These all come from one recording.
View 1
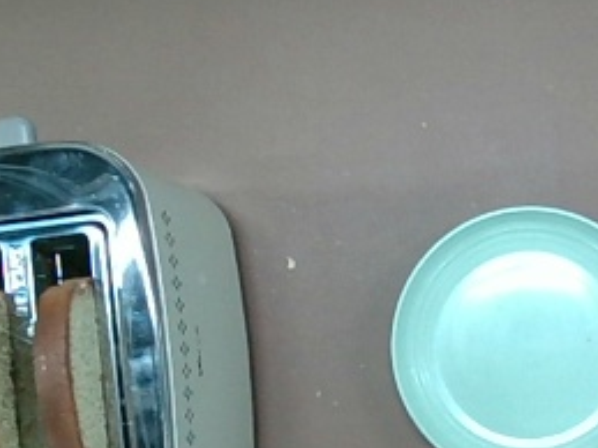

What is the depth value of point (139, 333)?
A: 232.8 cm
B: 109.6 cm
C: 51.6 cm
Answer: C
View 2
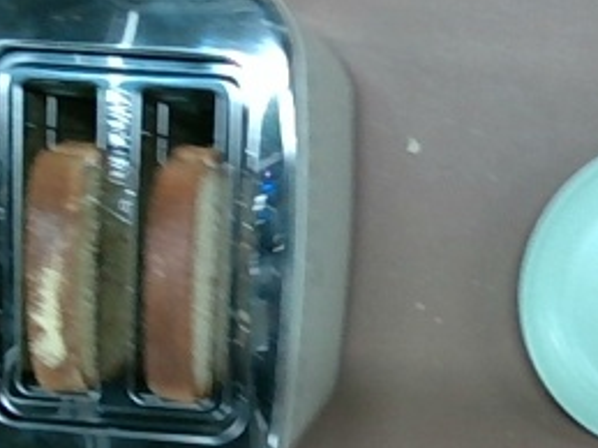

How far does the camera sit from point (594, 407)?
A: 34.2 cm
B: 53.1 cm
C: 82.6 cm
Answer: B
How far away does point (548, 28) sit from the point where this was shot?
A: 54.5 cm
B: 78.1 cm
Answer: A
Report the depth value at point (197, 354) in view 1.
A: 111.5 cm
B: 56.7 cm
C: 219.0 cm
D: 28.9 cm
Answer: B
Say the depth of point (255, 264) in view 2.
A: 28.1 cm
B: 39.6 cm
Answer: B
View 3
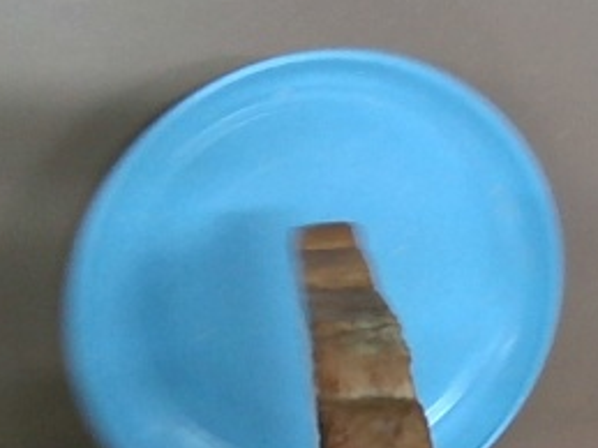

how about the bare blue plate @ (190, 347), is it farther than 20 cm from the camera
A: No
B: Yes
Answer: B
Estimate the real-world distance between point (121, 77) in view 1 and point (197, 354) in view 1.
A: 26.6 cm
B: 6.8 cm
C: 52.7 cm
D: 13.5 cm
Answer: A
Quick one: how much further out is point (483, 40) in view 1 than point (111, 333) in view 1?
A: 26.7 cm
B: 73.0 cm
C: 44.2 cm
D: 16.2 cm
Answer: D
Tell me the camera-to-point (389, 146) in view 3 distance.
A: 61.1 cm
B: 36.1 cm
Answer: B
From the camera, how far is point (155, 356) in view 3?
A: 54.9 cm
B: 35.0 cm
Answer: B
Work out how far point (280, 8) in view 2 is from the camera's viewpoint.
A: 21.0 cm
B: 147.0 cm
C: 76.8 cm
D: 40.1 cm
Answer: D
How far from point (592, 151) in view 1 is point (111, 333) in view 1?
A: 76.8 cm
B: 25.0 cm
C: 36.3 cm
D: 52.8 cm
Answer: C
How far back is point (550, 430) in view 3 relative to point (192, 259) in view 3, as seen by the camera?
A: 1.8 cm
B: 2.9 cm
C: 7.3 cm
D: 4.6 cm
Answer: C
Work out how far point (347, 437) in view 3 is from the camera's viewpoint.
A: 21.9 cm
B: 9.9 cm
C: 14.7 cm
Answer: C
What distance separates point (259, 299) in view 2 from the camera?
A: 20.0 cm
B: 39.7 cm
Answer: B
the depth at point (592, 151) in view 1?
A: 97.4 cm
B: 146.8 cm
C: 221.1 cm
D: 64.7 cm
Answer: D
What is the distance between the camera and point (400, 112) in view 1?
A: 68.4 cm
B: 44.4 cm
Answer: A
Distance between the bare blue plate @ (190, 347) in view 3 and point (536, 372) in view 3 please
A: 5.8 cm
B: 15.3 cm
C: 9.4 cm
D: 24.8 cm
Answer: B
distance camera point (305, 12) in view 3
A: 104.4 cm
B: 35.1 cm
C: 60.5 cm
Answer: B
